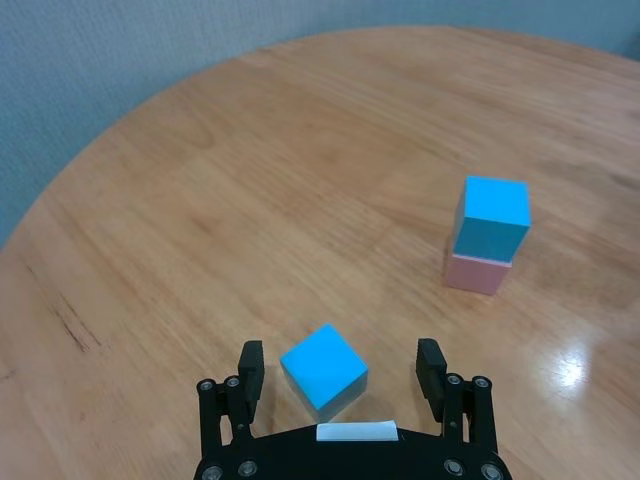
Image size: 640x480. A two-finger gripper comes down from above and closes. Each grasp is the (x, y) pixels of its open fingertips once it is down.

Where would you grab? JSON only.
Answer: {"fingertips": [[431, 232], [531, 246]]}

